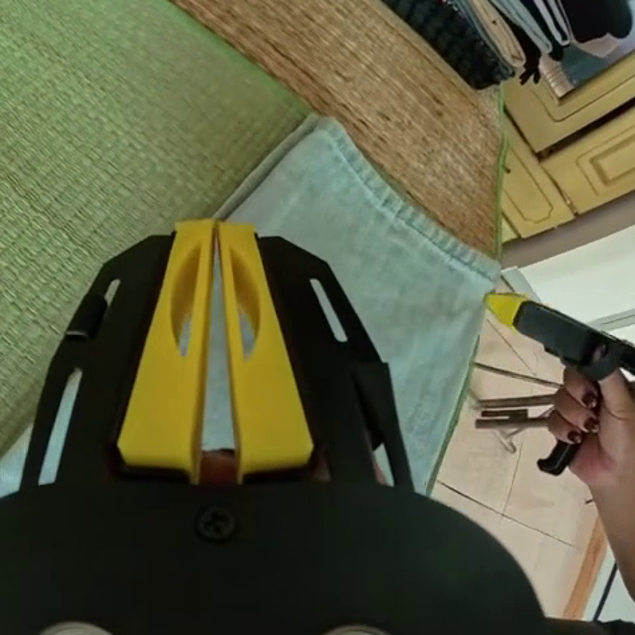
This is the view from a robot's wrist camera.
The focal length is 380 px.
sensor-to-spot at pixel (544,267) distance: 234 centimetres
the spot at pixel (241,185) z distance from camera: 42 centimetres
more remote of the spot at pixel (448,335) and the spot at pixel (213,102): the spot at pixel (448,335)
distant one of the spot at pixel (260,31), the spot at pixel (489,34): the spot at pixel (489,34)
measured depth of the spot at pixel (426,434): 51 centimetres
